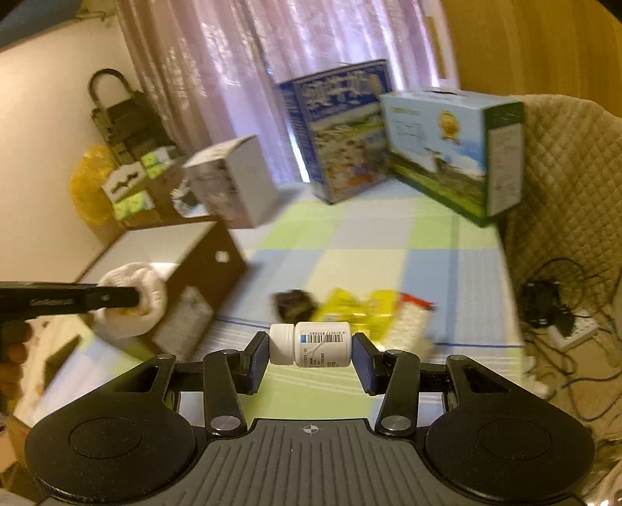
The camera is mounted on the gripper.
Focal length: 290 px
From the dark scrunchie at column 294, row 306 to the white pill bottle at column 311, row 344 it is 253 millimetres.
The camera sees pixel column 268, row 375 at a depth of 346 millimetres.
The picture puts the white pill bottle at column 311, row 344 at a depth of 127 millimetres.
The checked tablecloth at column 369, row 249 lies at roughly 473 millimetres from the camera.
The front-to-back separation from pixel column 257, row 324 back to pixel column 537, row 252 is 117 millimetres.
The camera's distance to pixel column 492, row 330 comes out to 293 millimetres.
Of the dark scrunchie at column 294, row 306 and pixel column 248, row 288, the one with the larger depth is pixel column 248, row 288.
